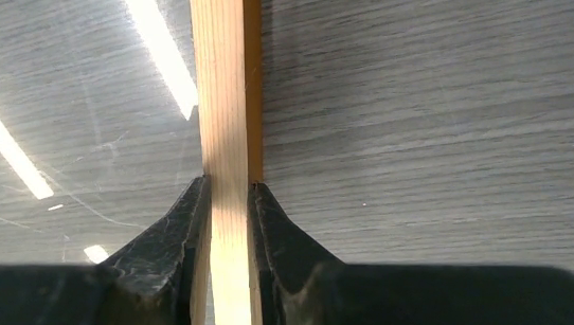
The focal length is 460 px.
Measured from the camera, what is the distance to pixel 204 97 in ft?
0.451

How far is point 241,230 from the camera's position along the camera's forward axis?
15.0cm

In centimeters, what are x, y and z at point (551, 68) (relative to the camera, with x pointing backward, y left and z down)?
(-13.2, -7.2, -2.6)

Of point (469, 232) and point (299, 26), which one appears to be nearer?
point (299, 26)

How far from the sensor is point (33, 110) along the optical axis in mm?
172

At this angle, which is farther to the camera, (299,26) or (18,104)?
(18,104)

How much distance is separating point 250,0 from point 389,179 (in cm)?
7.4

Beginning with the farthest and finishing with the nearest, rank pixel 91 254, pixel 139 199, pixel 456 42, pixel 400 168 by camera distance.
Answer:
pixel 91 254 → pixel 139 199 → pixel 400 168 → pixel 456 42

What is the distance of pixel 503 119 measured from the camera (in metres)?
0.141

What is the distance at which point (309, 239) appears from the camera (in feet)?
0.314

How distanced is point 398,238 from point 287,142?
0.174ft

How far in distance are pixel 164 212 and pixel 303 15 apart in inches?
3.88

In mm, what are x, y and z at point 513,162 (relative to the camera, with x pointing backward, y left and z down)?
(-147, -69, 0)

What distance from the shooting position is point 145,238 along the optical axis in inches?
3.61

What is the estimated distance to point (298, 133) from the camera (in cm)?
15.5

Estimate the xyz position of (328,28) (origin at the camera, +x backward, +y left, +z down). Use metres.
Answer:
(-0.136, -0.012, -0.040)

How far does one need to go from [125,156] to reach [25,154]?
0.049m

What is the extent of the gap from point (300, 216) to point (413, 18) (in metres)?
0.080

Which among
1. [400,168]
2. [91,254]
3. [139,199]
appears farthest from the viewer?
[91,254]

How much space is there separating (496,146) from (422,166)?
0.022 meters

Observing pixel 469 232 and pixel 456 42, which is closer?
pixel 456 42

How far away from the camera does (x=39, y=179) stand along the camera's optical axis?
0.190 metres

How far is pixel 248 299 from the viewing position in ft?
0.537
